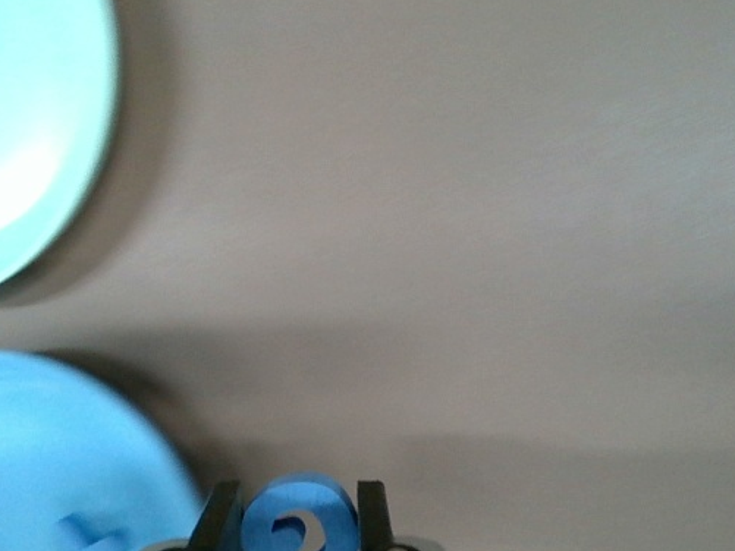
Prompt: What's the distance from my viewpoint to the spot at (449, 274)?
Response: ~23.0 centimeters.

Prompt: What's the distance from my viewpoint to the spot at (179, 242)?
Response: ~24.3 centimeters.

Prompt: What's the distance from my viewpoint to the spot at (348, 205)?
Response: ~23.4 centimeters.

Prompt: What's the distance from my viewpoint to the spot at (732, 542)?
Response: ~21.8 centimeters.

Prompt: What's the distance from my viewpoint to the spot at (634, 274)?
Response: ~22.3 centimeters.

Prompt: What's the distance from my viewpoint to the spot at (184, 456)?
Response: ~24.4 centimeters.

